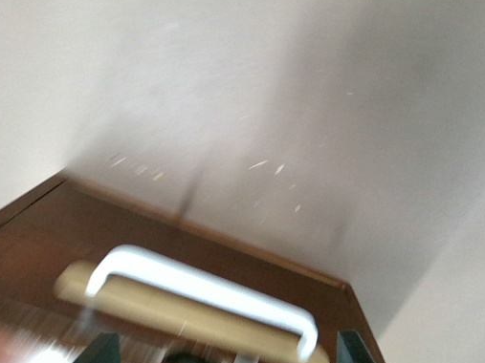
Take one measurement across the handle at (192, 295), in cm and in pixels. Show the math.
True size ≈ 15.7 cm
Endpoints: (97, 266), (317, 334)
Size in pixels = √((317 − 97)² + (334 − 266)²) = 230 px
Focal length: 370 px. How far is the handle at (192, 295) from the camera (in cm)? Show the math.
Depth = focal length × true size ÷ size in pixels = 370 × 15.7 ÷ 230 = 25.3 cm
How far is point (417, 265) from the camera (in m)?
0.434
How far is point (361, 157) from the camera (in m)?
0.384
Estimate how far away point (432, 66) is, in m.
0.351
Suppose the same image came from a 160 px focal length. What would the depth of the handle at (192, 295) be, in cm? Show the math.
Depth = focal length × true size ÷ size in pixels = 160 × 15.7 ÷ 230 = 10.9 cm
